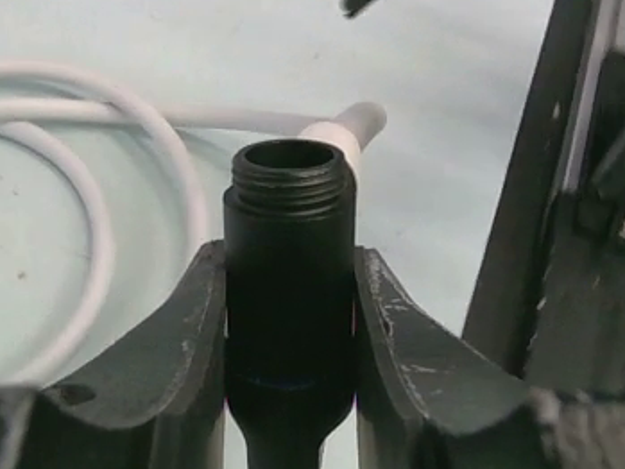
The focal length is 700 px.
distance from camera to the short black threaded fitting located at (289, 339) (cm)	12.9
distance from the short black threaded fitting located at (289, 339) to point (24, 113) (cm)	38.1
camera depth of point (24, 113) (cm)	44.8
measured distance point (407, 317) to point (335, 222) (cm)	2.5
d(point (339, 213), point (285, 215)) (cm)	1.1
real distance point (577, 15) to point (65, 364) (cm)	51.9
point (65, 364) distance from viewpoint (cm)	38.0
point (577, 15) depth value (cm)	62.0
